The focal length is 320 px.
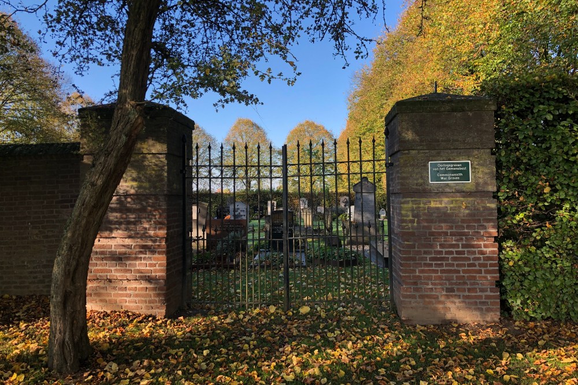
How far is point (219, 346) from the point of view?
383cm

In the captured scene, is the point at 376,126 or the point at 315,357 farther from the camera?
the point at 376,126

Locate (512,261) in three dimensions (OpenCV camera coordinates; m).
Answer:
(2.89, 0.90, 4.18)

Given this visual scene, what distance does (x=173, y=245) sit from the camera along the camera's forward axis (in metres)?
4.71

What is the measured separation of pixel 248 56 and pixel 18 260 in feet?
17.1

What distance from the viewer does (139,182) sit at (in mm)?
4512

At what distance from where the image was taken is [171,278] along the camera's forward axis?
466cm

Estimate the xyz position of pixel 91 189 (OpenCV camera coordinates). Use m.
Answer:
(-1.96, -0.03, 3.20)

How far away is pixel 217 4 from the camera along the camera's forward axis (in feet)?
16.0

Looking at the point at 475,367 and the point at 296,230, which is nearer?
the point at 475,367

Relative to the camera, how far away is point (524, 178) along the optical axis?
4211mm

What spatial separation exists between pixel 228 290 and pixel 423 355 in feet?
9.69

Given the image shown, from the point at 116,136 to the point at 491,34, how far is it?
1164cm

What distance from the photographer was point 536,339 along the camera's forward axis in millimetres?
3766

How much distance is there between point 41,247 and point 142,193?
102 inches

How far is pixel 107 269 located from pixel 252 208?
44.8 feet

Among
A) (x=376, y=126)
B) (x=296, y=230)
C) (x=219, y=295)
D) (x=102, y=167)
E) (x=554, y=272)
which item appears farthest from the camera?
(x=376, y=126)

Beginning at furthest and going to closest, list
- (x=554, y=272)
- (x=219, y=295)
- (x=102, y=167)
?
(x=219, y=295)
(x=554, y=272)
(x=102, y=167)

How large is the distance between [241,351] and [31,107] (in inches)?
602

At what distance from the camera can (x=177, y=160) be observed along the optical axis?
484cm

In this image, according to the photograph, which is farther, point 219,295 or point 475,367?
point 219,295

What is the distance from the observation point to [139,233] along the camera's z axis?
14.8 feet

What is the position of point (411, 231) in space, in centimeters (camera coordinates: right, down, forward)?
(162, 52, 427)
